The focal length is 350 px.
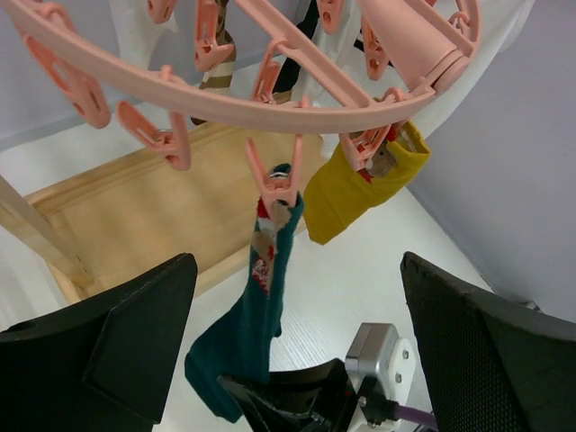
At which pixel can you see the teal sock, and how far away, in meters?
(256, 310), 0.262 meters

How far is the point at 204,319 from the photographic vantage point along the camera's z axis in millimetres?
511

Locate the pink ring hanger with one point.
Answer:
(217, 107)

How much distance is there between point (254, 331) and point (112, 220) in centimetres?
36.6

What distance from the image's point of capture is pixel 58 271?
44.5cm

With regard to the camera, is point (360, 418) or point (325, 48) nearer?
point (360, 418)

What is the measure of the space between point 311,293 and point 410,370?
325 mm

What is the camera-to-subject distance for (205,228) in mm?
564

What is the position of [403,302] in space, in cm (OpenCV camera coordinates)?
(18.8, 14.6, 59.4)

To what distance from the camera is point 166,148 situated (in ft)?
0.644

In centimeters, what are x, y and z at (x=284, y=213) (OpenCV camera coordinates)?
(-0.4, -0.2, 19.6)

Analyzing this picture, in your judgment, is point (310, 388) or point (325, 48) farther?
point (325, 48)

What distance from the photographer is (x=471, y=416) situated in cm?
8.7

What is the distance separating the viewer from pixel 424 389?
540 mm

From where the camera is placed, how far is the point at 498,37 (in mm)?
408

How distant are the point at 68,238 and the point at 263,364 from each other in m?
0.386

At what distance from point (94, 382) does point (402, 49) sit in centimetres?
21.6

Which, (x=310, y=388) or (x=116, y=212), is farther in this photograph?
(x=116, y=212)

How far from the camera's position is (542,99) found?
477 mm
